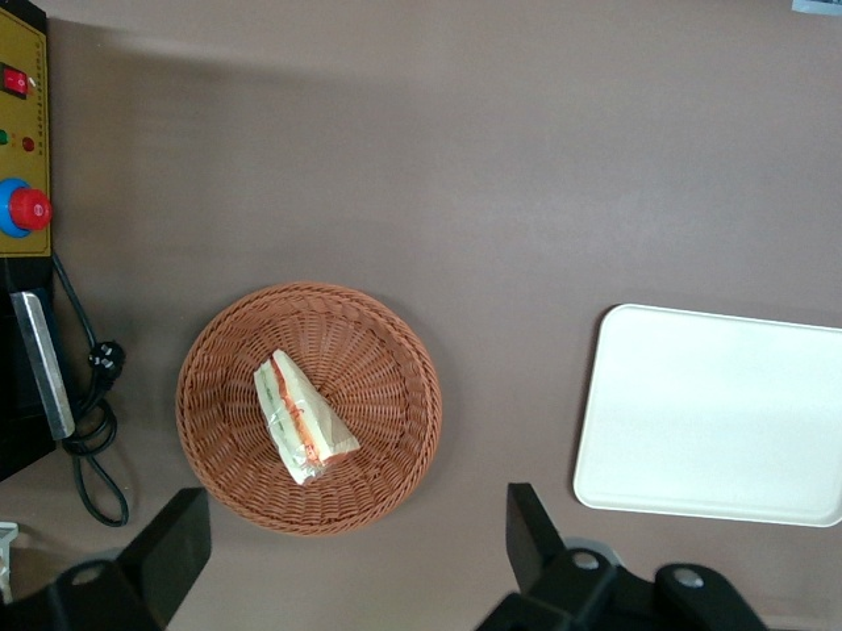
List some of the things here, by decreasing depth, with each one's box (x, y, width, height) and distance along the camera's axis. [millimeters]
white rectangular tray: [574, 305, 268, 222], 646 mm
brown wicker basket: [176, 283, 266, 252], 603 mm
wrapped sandwich: [254, 350, 105, 134], 513 mm

